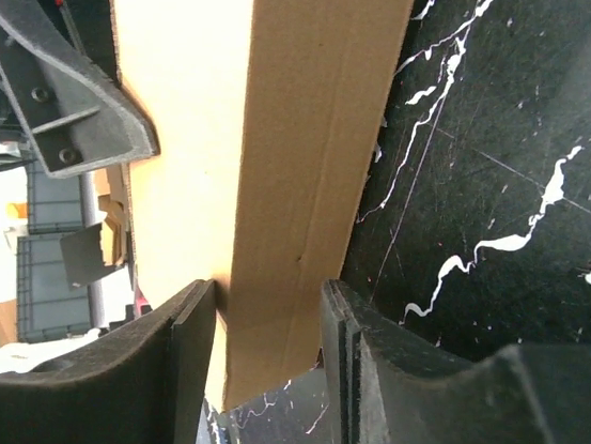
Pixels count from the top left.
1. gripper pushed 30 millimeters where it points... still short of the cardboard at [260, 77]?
No.
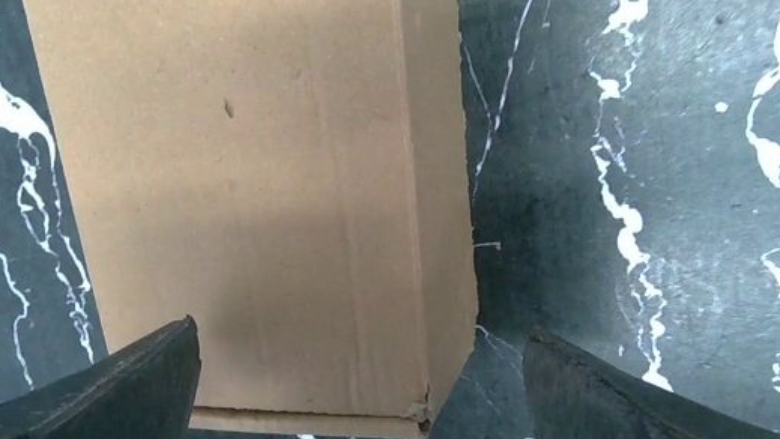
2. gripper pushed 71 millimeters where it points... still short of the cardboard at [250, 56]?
No.
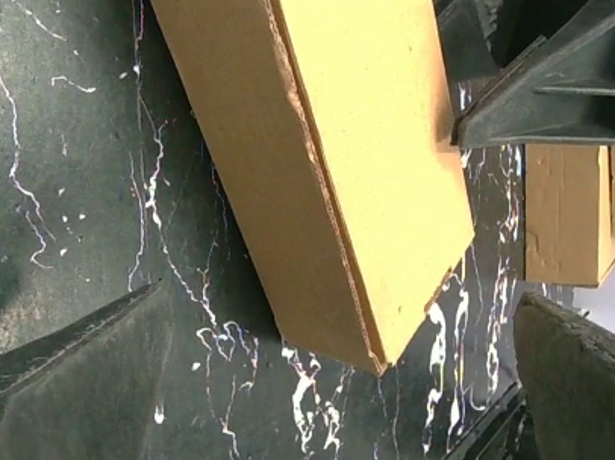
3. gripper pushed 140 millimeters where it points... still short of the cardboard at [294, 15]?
No.
